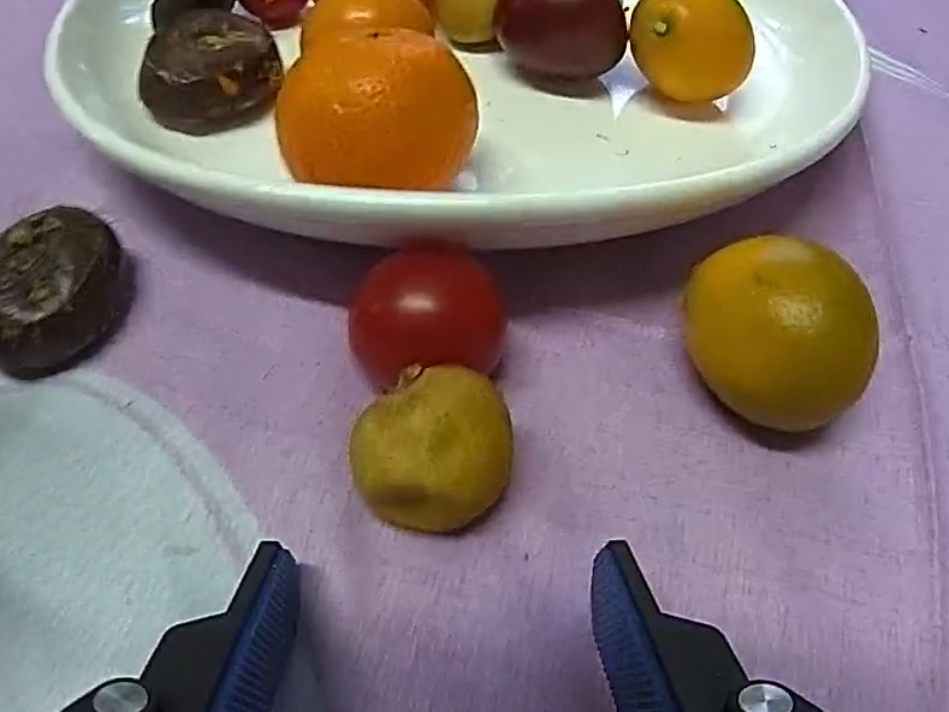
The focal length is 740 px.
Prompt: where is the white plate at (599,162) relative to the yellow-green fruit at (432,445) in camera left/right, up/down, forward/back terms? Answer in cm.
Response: Right 4.2 cm / up 6.6 cm / forward 6.5 cm.

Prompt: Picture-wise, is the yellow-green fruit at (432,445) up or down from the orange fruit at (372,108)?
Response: Down.

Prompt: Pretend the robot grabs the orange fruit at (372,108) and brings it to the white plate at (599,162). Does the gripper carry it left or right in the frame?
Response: Right.

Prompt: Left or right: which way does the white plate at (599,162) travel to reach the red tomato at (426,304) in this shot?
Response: Left.

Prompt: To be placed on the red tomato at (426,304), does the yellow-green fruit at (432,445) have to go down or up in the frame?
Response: Up.

